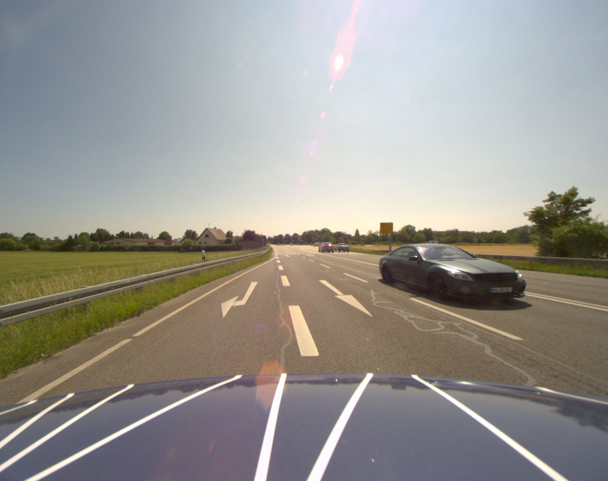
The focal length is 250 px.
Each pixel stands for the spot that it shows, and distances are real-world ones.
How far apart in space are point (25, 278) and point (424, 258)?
26355 mm

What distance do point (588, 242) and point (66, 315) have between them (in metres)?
24.4

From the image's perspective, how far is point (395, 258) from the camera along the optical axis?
9.09m

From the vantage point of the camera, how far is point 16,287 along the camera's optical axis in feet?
47.0

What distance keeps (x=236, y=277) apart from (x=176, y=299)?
203 inches

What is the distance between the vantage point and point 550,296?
26.2 ft

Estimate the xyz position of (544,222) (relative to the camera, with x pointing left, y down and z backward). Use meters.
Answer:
(-17.16, -1.27, -19.84)

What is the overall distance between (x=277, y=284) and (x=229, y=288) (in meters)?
1.94

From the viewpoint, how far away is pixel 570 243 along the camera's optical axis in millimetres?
17440

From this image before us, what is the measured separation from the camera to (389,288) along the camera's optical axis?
9248mm

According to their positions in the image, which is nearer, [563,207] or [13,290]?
[13,290]

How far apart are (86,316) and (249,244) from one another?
67.6m

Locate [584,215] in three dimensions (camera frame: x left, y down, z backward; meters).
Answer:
(-18.63, -1.61, -18.63)

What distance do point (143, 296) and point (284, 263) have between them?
14507mm

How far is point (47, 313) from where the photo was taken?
13.1 ft

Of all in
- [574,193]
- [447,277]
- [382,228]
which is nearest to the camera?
[447,277]

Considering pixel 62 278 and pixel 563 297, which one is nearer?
pixel 563 297

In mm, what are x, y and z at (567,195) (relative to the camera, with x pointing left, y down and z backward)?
(-18214, -3055, -19353)

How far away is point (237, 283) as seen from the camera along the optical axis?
35.2ft

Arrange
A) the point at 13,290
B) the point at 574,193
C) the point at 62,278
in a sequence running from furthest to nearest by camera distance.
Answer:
the point at 574,193 > the point at 62,278 > the point at 13,290

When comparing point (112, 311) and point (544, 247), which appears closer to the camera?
point (112, 311)

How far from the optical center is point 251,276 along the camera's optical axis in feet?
42.4

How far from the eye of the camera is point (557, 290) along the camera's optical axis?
8.94 meters
